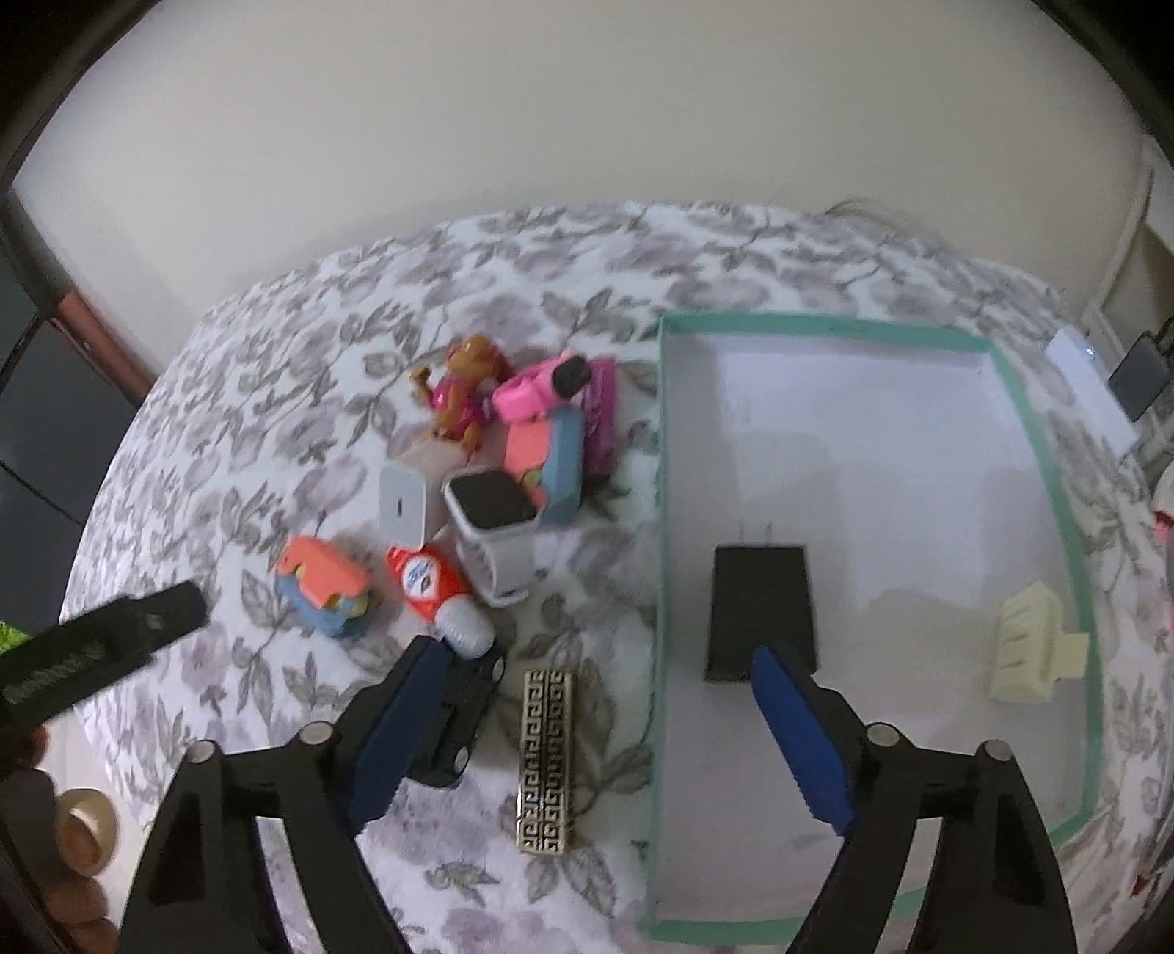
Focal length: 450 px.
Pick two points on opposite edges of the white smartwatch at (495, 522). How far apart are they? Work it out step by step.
Real span ~ 6.2 cm
Edges: (482, 467), (514, 603)
Span in pixels = sqrt((514 - 482)**2 + (603 - 467)**2) = 140 px
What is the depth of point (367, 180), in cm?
37.7
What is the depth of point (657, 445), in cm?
23.1
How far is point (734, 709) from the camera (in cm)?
16.7
